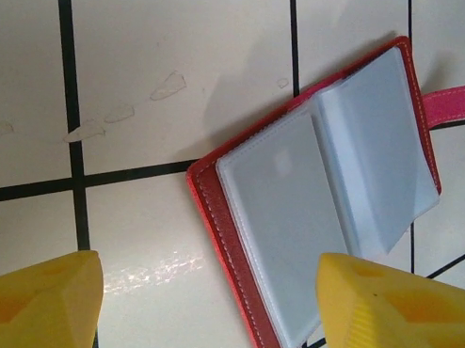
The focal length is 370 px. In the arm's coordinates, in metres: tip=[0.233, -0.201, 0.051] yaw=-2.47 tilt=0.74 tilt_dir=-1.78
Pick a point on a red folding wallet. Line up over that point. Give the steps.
Red folding wallet: at (332, 174)
Where the gripper would land: (136, 231)
Gap right in the image ≈ 0.093 m
Gap up in the image ≈ 0.014 m
Image right, in the arm's axes = (cos(yaw), sin(yaw)) = (cos(-2.47), sin(-2.47)) = (-0.783, -0.622)
Image up, in the arm's axes = (-sin(yaw), cos(yaw)) = (0.622, -0.783)
Move = gap right * image right + gap up * image up = 0.093 * (-0.783, -0.622) + 0.014 * (0.622, -0.783) = (-0.064, -0.069) m
New position = tip + move = (0.233, -0.201) + (-0.064, -0.069) = (0.169, -0.270) m
Distance to move = sqrt((-0.064)^2 + (-0.069)^2) = 0.094 m
Already lined up (within 0.02 m)? 0.094 >= 0.02, so no
